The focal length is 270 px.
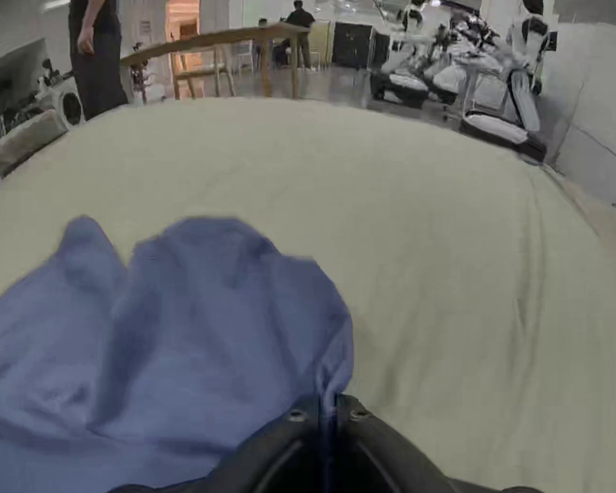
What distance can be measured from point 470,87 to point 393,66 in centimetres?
117.9

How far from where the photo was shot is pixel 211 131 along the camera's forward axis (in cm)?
51.0

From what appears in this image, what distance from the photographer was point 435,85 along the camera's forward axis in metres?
3.31

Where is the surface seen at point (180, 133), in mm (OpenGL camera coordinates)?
(-274, 249, -524)

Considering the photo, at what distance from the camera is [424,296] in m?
0.18

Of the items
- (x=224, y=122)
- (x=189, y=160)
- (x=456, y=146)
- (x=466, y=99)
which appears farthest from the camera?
(x=466, y=99)

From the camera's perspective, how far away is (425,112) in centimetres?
288.1

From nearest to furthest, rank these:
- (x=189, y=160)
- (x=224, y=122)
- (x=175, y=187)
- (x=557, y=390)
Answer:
(x=557, y=390), (x=175, y=187), (x=189, y=160), (x=224, y=122)

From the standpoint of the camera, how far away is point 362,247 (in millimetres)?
223

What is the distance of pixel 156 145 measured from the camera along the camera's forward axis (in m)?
0.48

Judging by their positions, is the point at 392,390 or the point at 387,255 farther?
the point at 387,255

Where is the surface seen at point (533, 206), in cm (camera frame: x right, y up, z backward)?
(32.3, 7.0, -30.3)

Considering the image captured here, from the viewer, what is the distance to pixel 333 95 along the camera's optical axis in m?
3.51

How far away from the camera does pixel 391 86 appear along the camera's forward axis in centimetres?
272.9

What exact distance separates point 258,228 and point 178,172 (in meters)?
0.20

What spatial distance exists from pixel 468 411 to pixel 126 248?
279 millimetres

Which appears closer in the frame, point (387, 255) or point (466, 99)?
point (387, 255)

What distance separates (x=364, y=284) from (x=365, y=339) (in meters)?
0.05

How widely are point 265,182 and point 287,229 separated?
0.10 meters

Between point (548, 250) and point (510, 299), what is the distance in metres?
0.12

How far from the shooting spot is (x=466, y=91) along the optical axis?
3.12m

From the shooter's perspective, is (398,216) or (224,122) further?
(224,122)

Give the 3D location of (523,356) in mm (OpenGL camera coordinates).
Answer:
(151, -72, -139)
